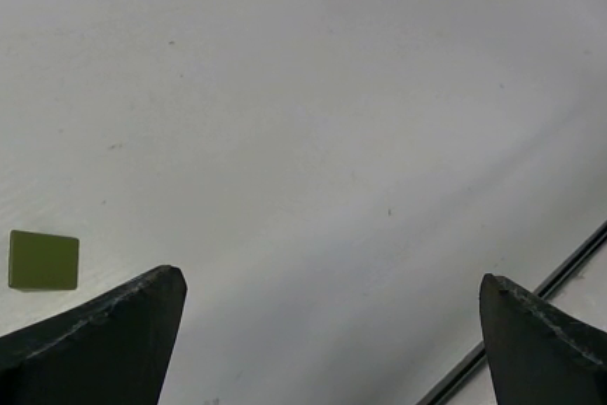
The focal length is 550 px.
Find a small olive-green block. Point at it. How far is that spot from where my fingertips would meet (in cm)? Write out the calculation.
Where the fingertips would meet: at (327, 284), depth ≈ 14.9 cm
Small olive-green block: at (44, 262), depth ≈ 28.7 cm
Forward = object depth − fingertip depth = 28.7 − 14.9 = 13.8 cm
Right of the fingertips ≈ -15.5 cm
Down from the fingertips ≈ 0.5 cm
Straight-line distance = √(forward² + right² + down²) = √(13.8² + (-15.5)² + 0.5²) = 20.8 cm
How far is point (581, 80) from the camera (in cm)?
46.0
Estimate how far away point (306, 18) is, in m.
0.384
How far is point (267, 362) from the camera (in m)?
0.329
